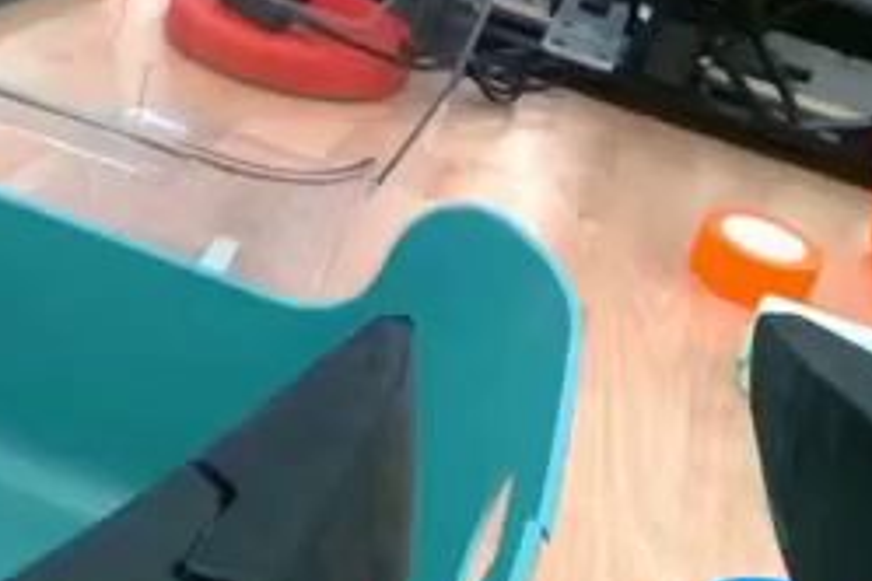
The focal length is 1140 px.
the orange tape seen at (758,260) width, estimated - 58 millimetres
